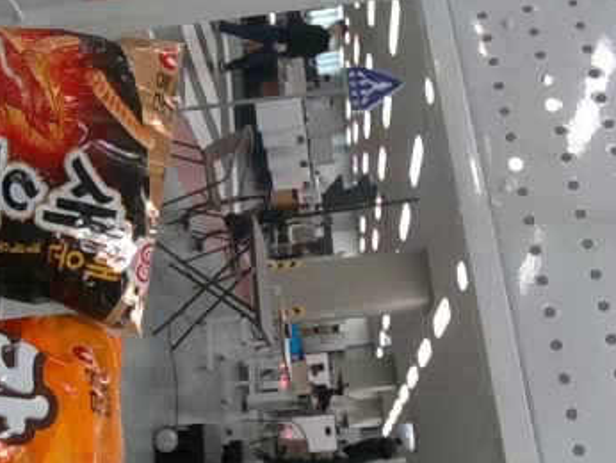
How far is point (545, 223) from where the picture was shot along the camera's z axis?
1.176ft

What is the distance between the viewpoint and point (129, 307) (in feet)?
1.149

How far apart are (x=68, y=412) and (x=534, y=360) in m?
0.215

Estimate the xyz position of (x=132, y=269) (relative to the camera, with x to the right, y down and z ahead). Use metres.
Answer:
(-0.089, 0.020, 0.351)

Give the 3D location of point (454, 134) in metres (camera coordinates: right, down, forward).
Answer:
(0.076, -0.051, 0.379)

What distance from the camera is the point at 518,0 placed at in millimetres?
414

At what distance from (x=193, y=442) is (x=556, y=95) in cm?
389.9

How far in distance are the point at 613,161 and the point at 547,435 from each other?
0.146m

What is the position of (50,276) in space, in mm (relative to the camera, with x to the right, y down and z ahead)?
(-126, 22, 335)

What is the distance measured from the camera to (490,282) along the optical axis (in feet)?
1.132

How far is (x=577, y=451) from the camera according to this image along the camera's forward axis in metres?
0.314

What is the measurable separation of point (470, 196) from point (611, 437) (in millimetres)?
130

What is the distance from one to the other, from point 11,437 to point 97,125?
163mm

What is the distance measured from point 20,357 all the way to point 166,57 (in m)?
0.190

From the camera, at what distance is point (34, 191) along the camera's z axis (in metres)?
0.334

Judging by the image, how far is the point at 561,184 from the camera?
0.366 m

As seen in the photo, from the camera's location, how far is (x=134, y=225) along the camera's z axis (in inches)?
13.96

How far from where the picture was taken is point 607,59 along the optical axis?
395 mm
